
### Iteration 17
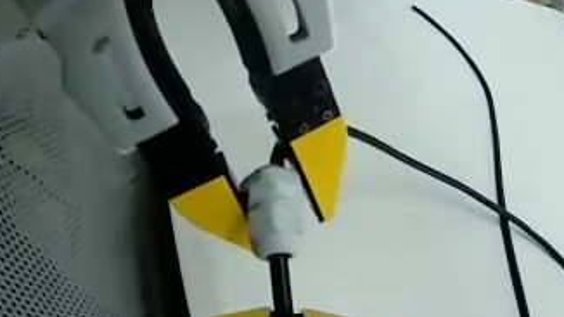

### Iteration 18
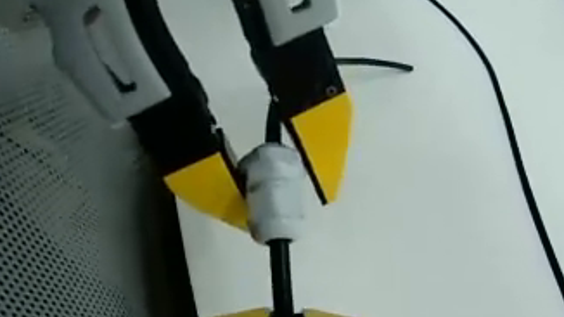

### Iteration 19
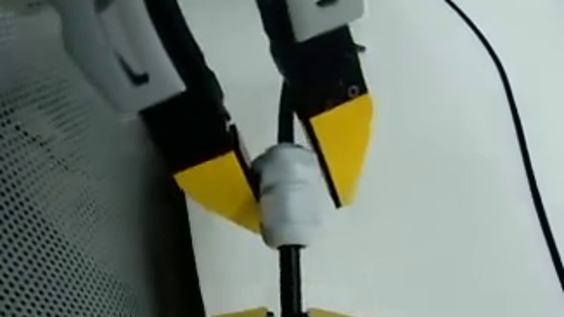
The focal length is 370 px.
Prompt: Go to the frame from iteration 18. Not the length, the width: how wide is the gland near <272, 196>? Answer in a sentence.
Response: The gland near <272, 196> has a width of 19 millimeters.

